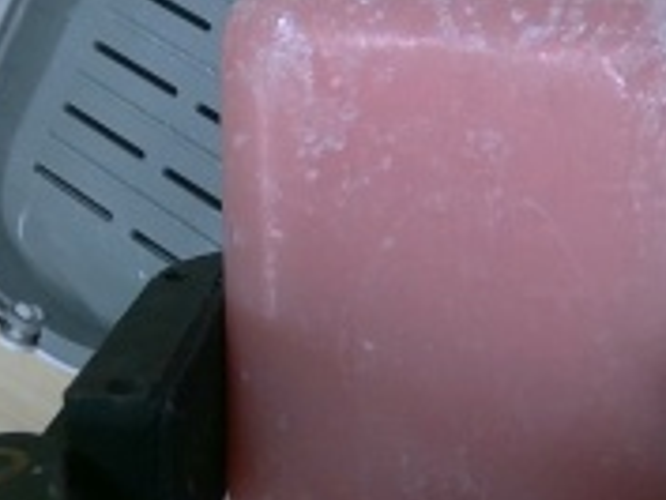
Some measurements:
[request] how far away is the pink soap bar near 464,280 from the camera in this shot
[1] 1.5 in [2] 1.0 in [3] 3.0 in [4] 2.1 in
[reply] 3
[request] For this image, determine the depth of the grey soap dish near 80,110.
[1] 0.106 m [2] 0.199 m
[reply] 2
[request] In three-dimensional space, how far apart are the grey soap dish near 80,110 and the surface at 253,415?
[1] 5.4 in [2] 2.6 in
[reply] 1
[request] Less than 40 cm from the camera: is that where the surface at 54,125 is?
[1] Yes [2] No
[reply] 1
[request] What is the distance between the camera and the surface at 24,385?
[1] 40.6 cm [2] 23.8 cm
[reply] 2
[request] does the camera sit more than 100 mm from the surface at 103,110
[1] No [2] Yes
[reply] 2
